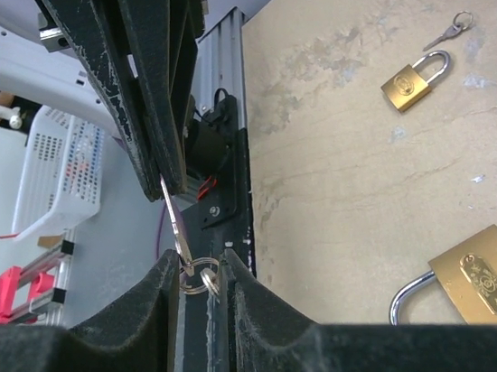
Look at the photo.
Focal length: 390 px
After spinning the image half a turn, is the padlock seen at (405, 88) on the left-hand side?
yes
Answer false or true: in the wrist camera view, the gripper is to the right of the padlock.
false
